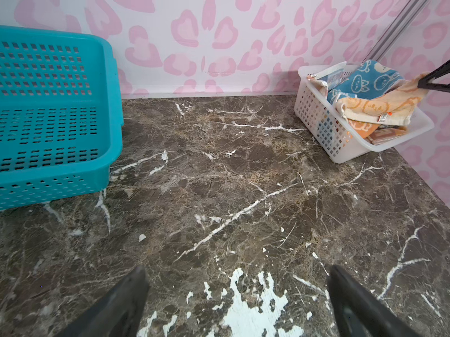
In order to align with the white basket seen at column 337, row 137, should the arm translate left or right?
right

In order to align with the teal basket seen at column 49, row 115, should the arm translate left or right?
left

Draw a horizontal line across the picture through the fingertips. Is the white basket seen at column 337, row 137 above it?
yes

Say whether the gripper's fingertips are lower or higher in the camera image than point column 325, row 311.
higher

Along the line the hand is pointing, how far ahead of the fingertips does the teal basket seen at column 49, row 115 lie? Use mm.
279 mm

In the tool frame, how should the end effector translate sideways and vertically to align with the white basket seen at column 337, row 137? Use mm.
right by 237 mm, down by 46 mm

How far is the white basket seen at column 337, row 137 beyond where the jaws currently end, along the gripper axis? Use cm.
34.7 cm

